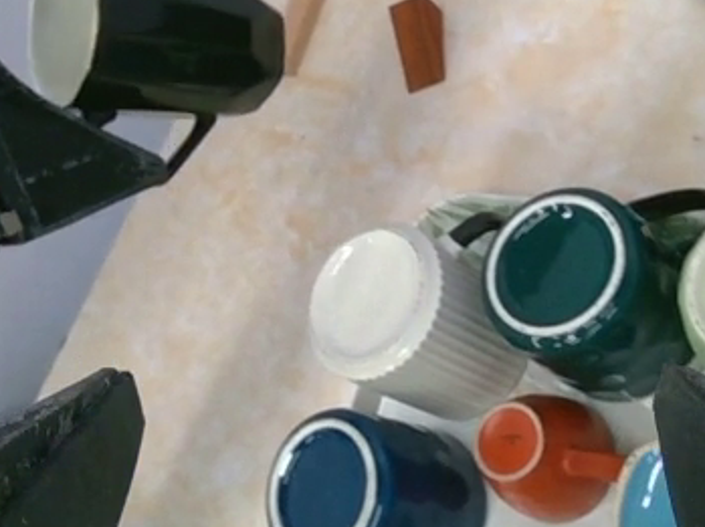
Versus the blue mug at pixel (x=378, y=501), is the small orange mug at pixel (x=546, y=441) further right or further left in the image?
right

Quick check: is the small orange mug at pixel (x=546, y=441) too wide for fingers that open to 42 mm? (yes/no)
Yes.

